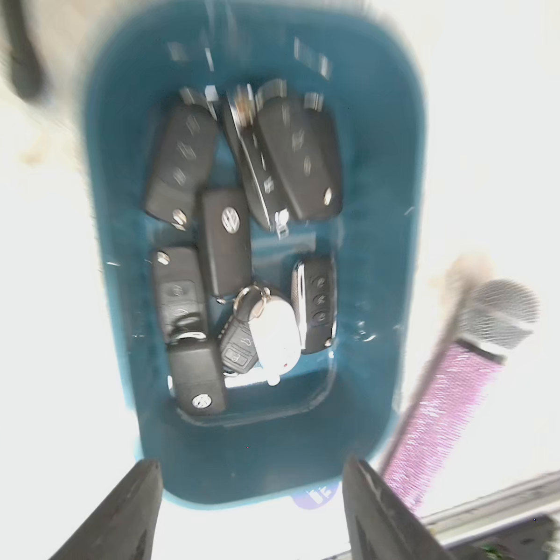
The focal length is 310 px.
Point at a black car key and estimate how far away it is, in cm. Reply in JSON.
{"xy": [186, 152], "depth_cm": 17.8}
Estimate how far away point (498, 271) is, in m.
0.268
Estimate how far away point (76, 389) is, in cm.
21.6
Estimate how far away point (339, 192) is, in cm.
19.4
